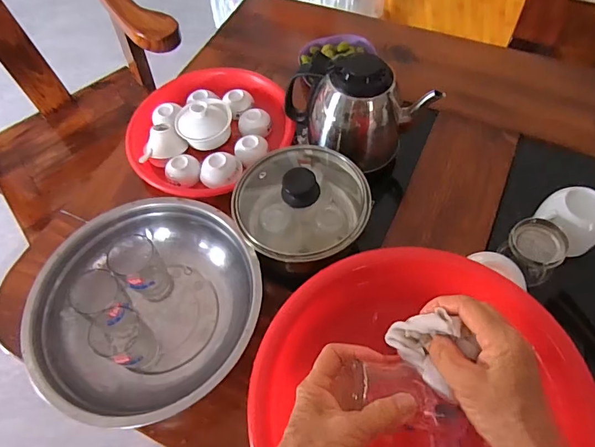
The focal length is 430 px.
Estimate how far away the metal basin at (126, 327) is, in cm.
52.1
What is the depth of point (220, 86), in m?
0.643
